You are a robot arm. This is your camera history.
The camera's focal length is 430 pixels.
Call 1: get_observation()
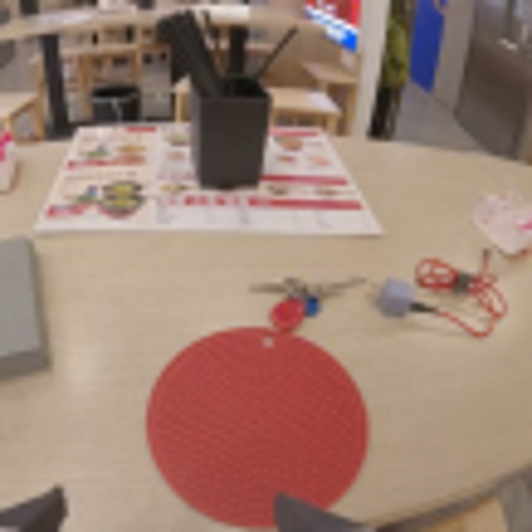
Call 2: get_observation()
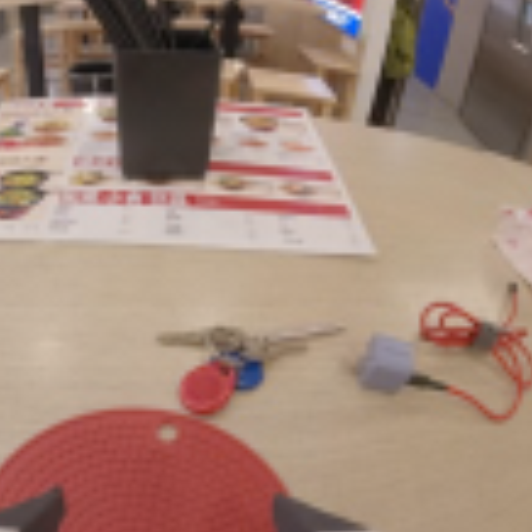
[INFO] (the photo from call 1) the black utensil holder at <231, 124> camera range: 492 mm
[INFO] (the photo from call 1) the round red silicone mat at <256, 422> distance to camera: 317 mm
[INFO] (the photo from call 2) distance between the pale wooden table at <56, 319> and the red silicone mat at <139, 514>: 142 mm
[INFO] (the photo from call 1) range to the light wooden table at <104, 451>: 278 mm
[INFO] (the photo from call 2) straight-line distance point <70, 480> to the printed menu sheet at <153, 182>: 275 mm
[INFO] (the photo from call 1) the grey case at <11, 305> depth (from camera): 334 mm
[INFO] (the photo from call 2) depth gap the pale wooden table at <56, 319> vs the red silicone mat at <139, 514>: 76 mm
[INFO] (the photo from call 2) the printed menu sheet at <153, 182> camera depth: 381 mm
